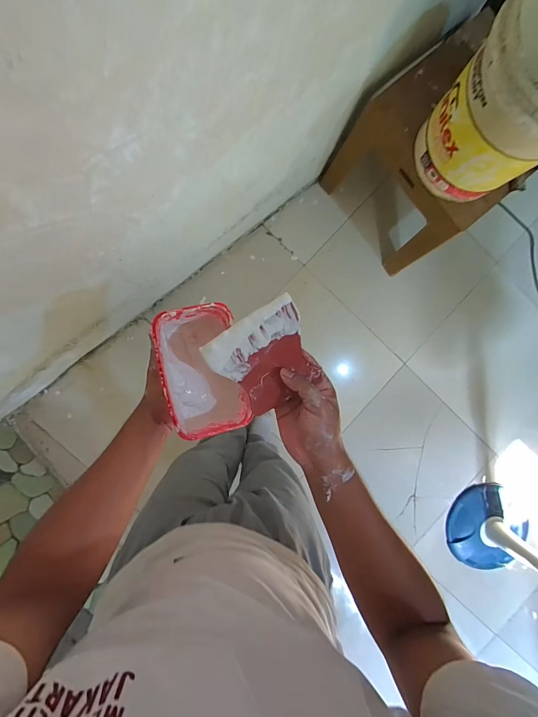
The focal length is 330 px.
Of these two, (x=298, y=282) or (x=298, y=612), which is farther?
(x=298, y=282)

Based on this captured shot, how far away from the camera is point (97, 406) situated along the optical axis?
134.1 cm

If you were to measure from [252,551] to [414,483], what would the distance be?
50.36 inches

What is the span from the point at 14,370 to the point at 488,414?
1.81 m

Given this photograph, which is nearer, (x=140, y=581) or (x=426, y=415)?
(x=140, y=581)

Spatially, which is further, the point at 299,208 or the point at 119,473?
the point at 299,208

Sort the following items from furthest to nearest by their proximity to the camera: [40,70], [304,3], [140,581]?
[304,3], [140,581], [40,70]

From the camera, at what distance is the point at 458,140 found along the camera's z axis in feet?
2.47

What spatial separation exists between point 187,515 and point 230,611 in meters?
0.31

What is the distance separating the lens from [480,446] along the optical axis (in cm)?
148.9

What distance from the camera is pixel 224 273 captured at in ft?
4.44

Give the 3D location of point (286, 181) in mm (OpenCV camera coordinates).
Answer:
(59, -599, 1106)

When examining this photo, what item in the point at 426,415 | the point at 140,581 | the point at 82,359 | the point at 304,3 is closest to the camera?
the point at 140,581

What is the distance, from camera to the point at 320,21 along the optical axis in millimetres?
564

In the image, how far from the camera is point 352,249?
4.691 feet

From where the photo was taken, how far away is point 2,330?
70.1 cm

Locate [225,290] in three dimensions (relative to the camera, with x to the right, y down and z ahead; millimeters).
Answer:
(-183, -287, 1371)

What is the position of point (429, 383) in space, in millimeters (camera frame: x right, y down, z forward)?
(760, 120, 1545)

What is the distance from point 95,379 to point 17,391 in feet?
0.88

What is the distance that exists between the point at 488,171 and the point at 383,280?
2.195 feet

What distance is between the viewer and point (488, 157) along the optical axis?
0.72 m

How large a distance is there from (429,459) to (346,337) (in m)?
0.68

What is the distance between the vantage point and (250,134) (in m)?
0.71
